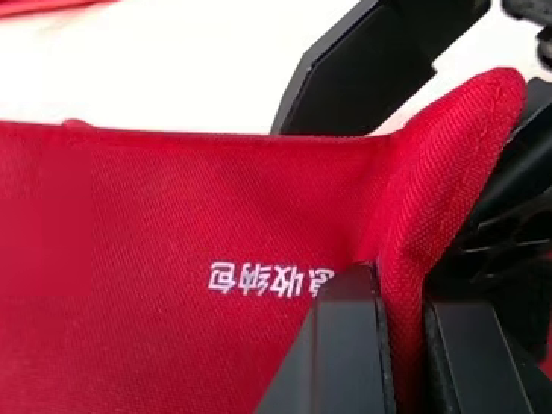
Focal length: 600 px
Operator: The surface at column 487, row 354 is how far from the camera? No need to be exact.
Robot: 7 cm
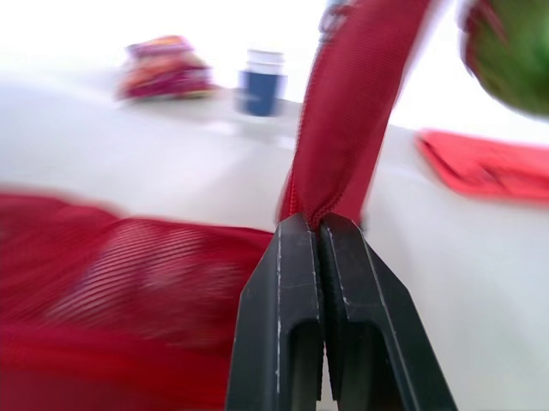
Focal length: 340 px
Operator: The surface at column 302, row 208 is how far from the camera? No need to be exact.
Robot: 8 cm
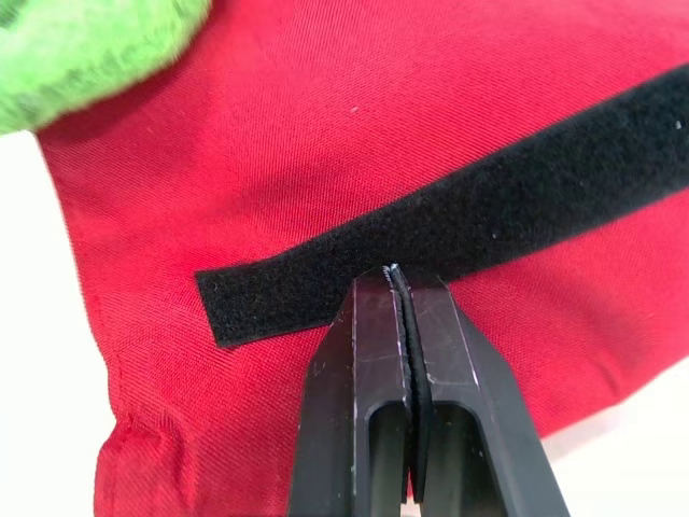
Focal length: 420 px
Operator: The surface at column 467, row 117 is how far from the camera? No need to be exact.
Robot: 10 cm
